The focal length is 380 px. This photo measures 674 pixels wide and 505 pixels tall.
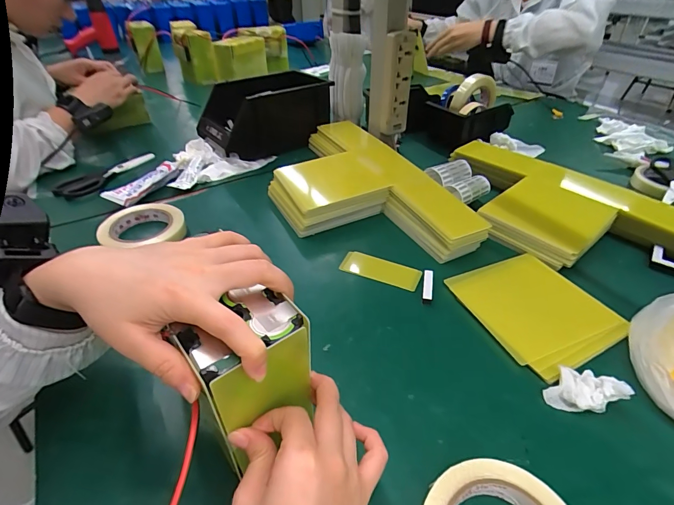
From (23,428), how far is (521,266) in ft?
4.080

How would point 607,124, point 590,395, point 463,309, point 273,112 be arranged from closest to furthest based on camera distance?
point 590,395
point 463,309
point 273,112
point 607,124

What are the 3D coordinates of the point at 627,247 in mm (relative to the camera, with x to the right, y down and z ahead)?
(420, -8, 542)

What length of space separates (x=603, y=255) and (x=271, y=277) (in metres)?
0.494

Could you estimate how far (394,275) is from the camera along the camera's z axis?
49.0cm

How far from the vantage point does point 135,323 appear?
224 mm

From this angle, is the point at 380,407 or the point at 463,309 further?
the point at 463,309

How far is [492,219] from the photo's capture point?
52.8 centimetres

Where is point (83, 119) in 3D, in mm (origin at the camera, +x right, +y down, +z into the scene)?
(-464, -244, 688)

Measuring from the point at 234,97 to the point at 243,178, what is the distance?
0.155 metres

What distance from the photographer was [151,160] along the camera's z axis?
0.734 meters

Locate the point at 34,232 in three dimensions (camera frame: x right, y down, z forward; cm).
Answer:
(-20.4, -1.3, 25.3)

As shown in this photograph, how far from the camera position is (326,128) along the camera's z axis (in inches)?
29.87

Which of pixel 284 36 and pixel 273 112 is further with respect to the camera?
pixel 284 36

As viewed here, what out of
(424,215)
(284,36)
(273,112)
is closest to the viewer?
(424,215)

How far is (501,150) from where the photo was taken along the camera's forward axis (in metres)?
0.706

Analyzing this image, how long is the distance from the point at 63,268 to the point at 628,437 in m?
0.461

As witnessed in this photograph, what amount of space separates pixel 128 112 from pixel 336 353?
79.3 centimetres

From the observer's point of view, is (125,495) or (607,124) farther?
(607,124)

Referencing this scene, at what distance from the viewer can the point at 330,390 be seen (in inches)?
10.46

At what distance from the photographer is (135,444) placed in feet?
1.072

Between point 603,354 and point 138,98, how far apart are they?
961 mm

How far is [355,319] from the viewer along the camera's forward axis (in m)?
0.433
